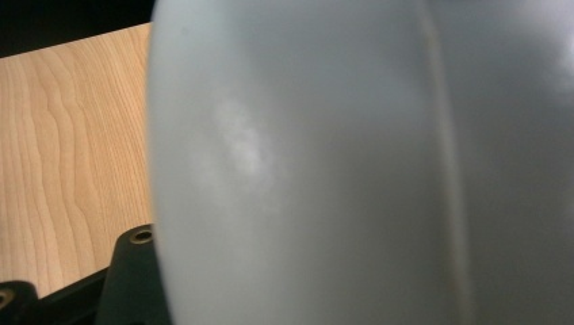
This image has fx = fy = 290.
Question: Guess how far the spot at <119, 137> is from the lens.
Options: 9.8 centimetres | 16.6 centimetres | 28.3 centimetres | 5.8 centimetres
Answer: 28.3 centimetres

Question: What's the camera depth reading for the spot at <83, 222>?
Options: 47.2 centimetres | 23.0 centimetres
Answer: 23.0 centimetres

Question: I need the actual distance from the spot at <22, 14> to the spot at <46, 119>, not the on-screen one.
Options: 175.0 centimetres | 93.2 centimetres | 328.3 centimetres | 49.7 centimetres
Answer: 93.2 centimetres

